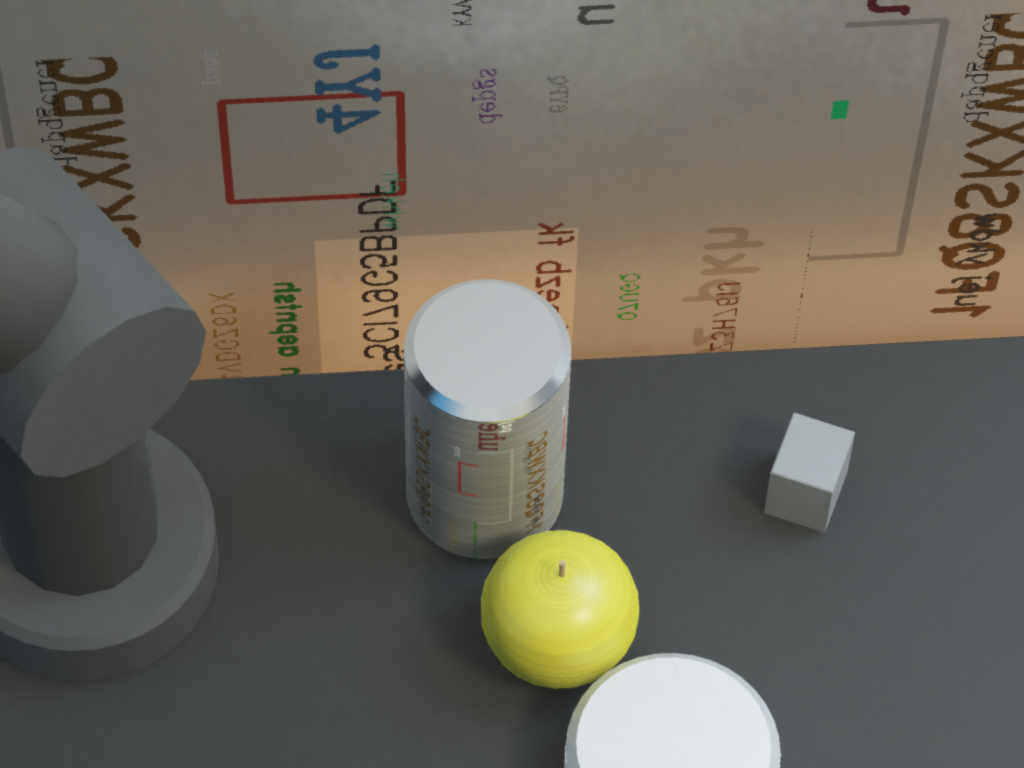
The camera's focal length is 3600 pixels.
In camera coordinates, the point at (16, 289) has a depth of 4 feet.
The distance between the lens and the block @ (809, 472) is 5 feet.
The z-distance from the camera to the can @ (485, 416) is 5 feet.
